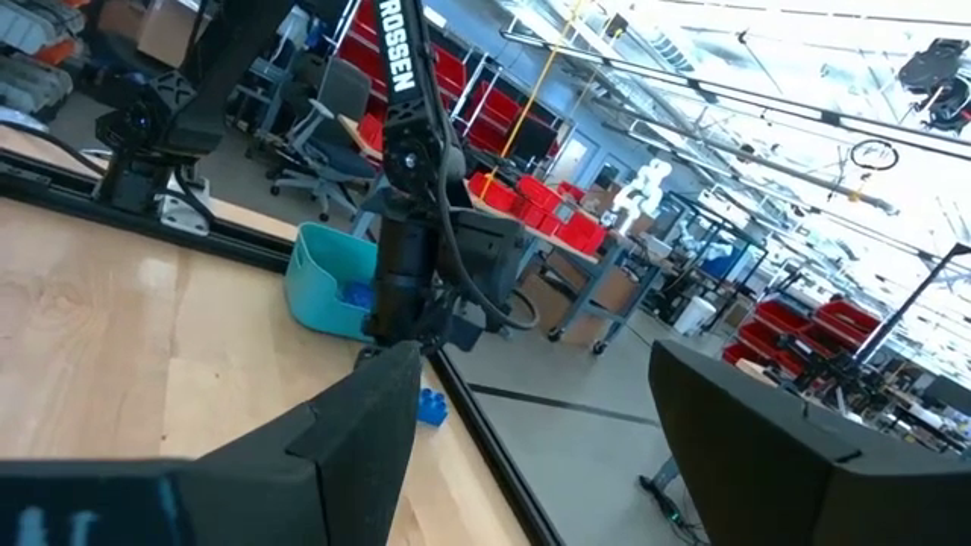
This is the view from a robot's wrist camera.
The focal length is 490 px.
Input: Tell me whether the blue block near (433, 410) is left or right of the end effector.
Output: To reach the blue block near (433, 410), the hand has to go left.
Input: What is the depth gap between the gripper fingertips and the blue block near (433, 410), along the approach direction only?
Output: In the gripper's forward direction, the gap from the tips to the blue block near (433, 410) measures 0.336 m.
